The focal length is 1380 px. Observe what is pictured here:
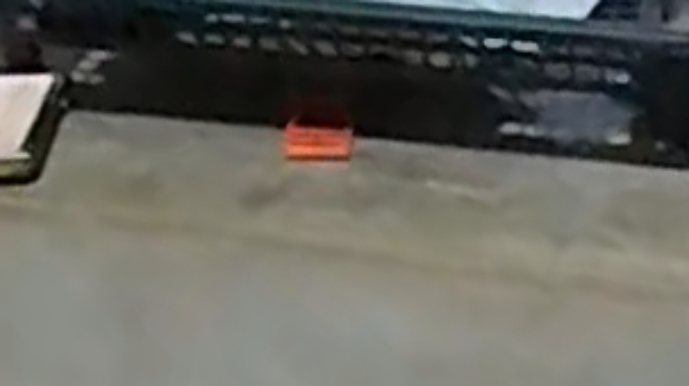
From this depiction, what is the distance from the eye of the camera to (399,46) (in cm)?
94.6

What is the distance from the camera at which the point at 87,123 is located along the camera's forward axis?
104.1 centimetres

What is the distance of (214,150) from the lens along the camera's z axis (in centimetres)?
102.2

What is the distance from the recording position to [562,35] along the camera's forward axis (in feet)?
3.05

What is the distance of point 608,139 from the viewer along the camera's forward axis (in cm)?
101.0

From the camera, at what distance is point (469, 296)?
3.047 feet

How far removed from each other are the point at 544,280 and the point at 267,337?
213 mm

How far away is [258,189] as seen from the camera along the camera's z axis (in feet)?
3.11

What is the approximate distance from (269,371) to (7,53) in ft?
1.29

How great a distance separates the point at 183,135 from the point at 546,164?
27.4 cm

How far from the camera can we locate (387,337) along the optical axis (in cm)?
97.2

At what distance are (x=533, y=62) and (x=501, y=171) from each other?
0.08m

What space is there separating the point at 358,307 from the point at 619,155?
22.8 centimetres

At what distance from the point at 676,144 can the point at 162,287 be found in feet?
1.28

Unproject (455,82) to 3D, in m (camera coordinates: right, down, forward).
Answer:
(0.079, -0.078, 0.970)

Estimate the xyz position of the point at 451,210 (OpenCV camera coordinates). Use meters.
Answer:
(0.071, 0.011, 0.910)

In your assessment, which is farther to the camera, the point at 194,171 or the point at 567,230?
the point at 194,171

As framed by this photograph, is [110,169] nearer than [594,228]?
No

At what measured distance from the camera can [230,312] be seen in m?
0.96

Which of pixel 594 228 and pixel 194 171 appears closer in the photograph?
pixel 594 228

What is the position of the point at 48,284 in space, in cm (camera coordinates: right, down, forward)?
(-20.5, 6.3, 98.5)
